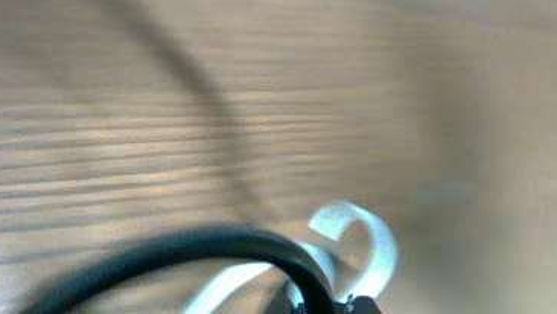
Could you figure out which of the point at (393, 262) and the point at (40, 200) is farther away?
(A) the point at (40, 200)
(B) the point at (393, 262)

B

10 centimeters: is the point at (107, 288) farther than that from the camera?
(A) No
(B) Yes

B

Estimate the extra distance from the camera to the point at (495, 32) compared with the point at (89, 240).
(A) 38.8 centimeters
(B) 14.9 centimeters
(C) 62.7 centimeters
(D) 24.0 centimeters

D

Which of the point at (92, 209) or the point at (207, 60) is the shorter distance from the camera?
(A) the point at (207, 60)
(B) the point at (92, 209)

B

